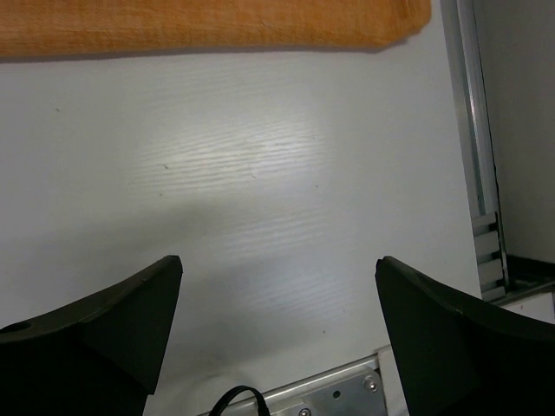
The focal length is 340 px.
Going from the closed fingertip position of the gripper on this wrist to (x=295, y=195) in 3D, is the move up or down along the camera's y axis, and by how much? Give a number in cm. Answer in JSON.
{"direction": "up", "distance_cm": 3.5}

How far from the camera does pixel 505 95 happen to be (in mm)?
323

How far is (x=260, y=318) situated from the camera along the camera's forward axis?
262 mm

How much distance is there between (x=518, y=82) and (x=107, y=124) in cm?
35.3

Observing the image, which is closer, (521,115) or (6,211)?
(6,211)

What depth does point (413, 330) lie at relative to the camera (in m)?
0.108

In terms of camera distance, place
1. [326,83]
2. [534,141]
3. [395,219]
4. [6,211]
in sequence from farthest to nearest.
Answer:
[534,141]
[395,219]
[326,83]
[6,211]

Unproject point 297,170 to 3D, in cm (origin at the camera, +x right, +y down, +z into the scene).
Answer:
(1.1, -3.2, 26.5)

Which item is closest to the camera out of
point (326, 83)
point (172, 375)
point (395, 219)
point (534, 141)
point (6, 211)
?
point (6, 211)

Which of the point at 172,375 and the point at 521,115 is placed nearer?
the point at 172,375

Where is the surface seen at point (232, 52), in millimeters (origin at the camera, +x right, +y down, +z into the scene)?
(-37, -117, 249)

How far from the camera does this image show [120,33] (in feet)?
0.697

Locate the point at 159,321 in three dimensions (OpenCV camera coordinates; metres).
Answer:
(-0.044, 0.039, 0.121)

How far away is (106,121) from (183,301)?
136 millimetres

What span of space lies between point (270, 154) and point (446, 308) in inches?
7.55

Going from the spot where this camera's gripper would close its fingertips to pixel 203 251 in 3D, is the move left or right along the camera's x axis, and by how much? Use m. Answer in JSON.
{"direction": "left", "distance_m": 0.056}

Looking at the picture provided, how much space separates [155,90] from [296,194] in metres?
0.125

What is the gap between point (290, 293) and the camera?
26.7 centimetres

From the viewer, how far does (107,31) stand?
8.27 inches

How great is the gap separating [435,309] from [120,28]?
9.22 inches

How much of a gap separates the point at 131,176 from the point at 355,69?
191 mm

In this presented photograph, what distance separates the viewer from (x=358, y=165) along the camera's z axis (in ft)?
0.912

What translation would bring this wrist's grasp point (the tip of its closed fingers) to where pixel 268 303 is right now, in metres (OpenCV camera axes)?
(-0.009, 0.049, 0.114)

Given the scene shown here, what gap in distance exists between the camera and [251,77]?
253 mm

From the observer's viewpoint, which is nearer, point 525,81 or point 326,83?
point 326,83

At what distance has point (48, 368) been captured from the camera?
0.207 ft

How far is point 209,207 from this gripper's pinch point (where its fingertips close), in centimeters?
11.5
